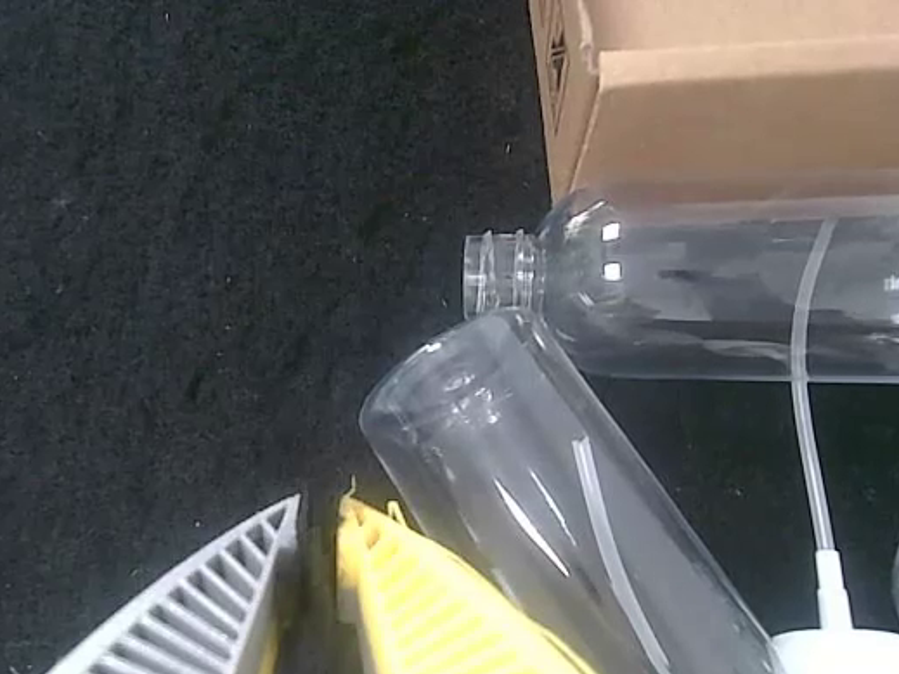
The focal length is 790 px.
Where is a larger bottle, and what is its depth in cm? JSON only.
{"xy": [653, 290], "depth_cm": 15.6}
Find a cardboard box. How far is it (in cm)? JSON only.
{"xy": [692, 90], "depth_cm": 14.5}
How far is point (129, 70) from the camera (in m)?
0.23
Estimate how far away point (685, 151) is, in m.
0.16
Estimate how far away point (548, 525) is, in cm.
13.6
